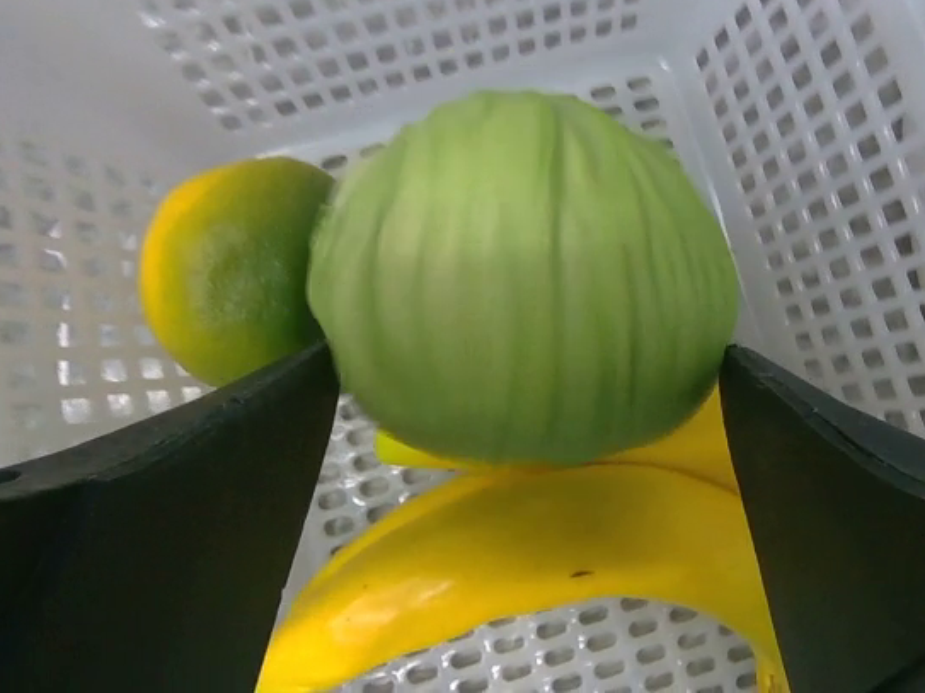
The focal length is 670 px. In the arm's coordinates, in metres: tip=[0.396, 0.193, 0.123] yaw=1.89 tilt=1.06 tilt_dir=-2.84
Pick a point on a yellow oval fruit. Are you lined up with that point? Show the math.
Yellow oval fruit: pixel (224, 263)
Where the gripper would land if it went straight down: (525, 363)
Gap right in the image ≈ -0.075 m
Gap up in the image ≈ 0.025 m
Image right, in the arm's axes = (cos(yaw), sin(yaw)) = (cos(1.89), sin(1.89)) = (-0.314, 0.949)
Image up, in the arm's axes = (-sin(yaw), cos(yaw)) = (-0.949, -0.314)
Move = gap right × image right + gap up × image up = -0.075 × (-0.314, 0.949) + 0.025 × (-0.949, -0.314) = (0.000, -0.079) m
Goal = tip + move = (0.396, 0.193) + (0.000, -0.079) = (0.396, 0.114) m
Length of the move = √(0.000² + (-0.079)²) = 0.079 m
Lined up (within 0.02 m)? 0.079 ≥ 0.02, so no
